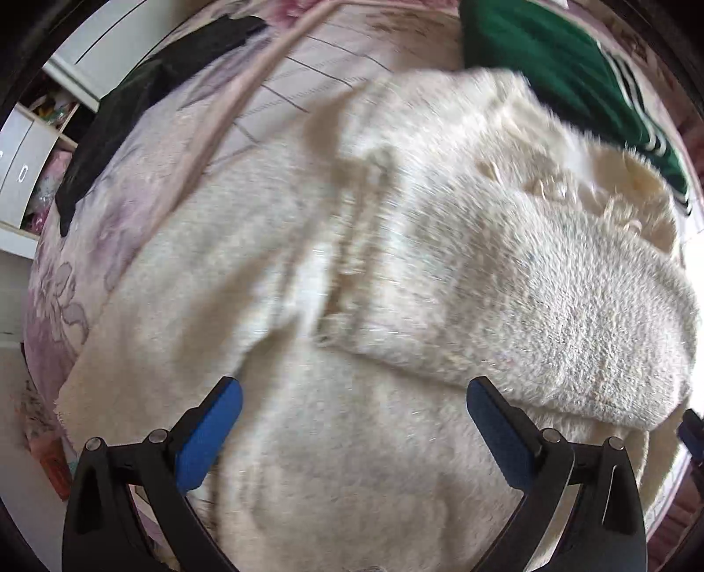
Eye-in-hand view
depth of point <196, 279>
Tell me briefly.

The depth is 17.7 centimeters.

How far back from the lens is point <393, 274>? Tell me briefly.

Roughly 16.5 centimeters.

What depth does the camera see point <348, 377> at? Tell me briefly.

Around 16.2 centimeters.

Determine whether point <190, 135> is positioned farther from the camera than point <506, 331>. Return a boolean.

true

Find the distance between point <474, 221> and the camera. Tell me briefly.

The camera is 16.3 centimeters from point <474, 221>.

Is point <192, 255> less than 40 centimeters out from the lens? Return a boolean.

true

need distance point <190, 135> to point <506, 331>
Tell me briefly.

36.0 centimeters or so.

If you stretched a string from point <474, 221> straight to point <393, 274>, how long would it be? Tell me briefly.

They're about 6.7 centimeters apart.

